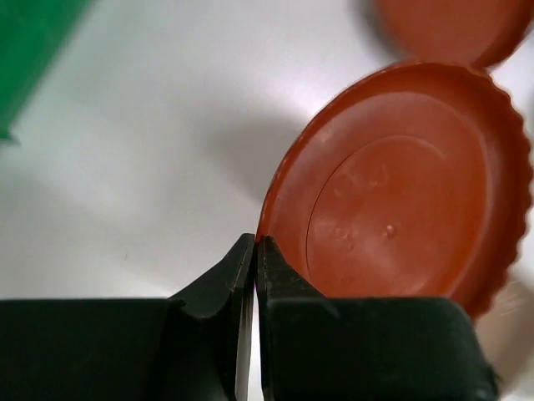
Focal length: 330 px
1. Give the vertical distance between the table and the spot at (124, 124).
0.0 cm
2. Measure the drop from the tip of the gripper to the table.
11.2 cm
